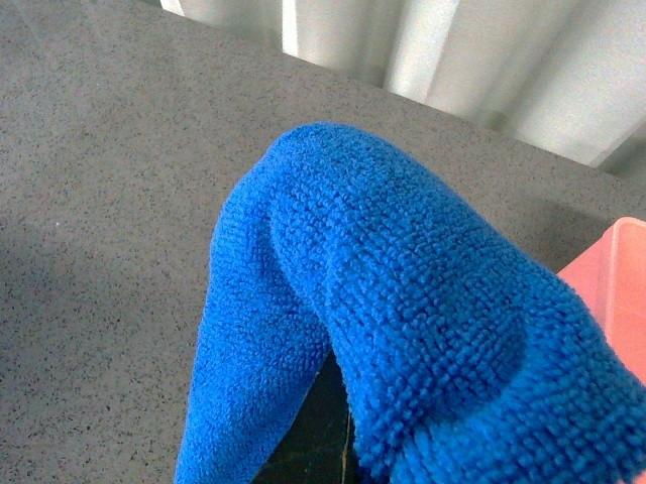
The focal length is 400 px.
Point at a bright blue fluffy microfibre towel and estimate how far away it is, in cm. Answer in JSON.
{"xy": [482, 375], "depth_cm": 6.1}
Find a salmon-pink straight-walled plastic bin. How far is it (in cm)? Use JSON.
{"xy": [607, 274], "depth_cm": 26.2}
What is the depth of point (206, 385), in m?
0.112
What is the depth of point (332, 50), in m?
0.464
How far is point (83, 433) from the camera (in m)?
0.292
